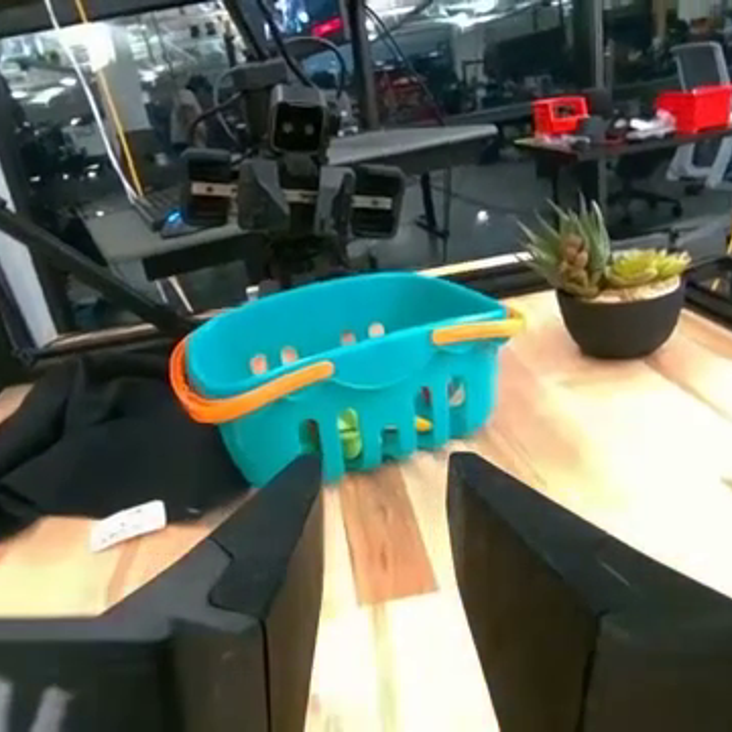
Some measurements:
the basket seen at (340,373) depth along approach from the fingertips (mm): 275
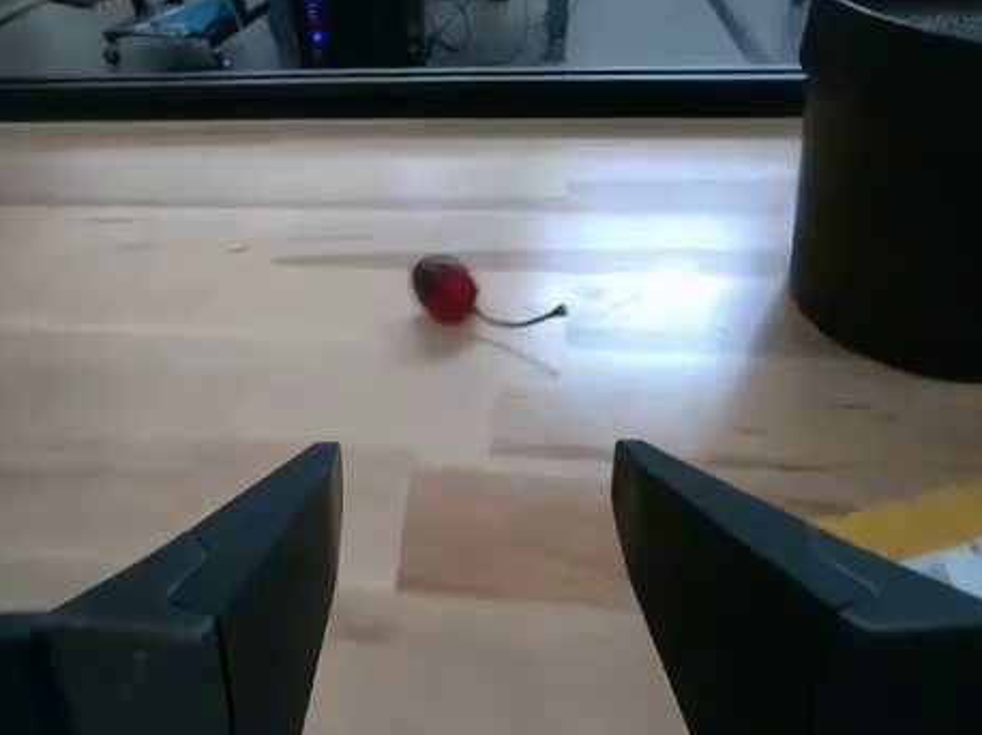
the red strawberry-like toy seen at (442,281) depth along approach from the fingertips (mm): 134
